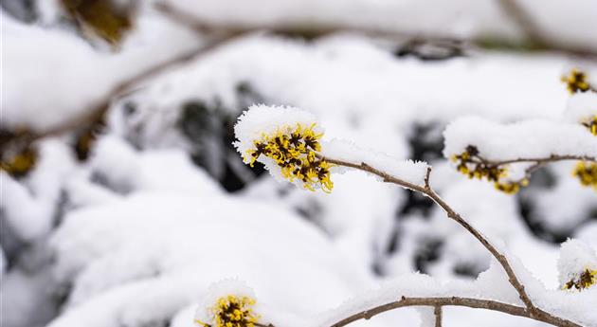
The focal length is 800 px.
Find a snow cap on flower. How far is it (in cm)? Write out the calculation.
Pixel: (284, 144)
Edges: (242, 115), (333, 184)
Span in pixels = sqrt((333 - 242)**2 + (184 - 115)**2) = 114 px
True span ~ 5.0 cm
Depth = focal length * true span / span in pixels = 800 * 5.0 / 114 = 35.1 cm
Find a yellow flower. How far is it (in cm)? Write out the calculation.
Pixel: (295, 155)
Edges: (261, 137), (333, 183)
Span in pixels = sqrt((333 - 261)**2 + (183 - 137)**2) = 85 px
True span ~ 3.7 cm
Depth = focal length * true span / span in pixels = 800 * 3.7 / 85 = 34.8 cm
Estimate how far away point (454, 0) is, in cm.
43.3
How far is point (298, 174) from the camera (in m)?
0.35
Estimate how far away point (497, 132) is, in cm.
45.0
